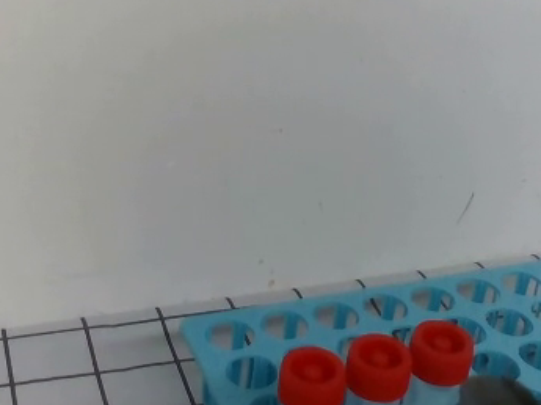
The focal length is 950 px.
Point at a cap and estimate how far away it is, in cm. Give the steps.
Pixel: (311, 375)
Endpoints: (279, 382), (344, 382)
Size in the image = 344 - 279 = 65 px
Real size: about 2.9 cm
Depth = focal length * real size / size in the image = 950 * 2.9 / 65 = 42.4 cm
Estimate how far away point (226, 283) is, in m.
0.664
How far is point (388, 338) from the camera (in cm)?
46.2
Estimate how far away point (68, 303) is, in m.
0.630
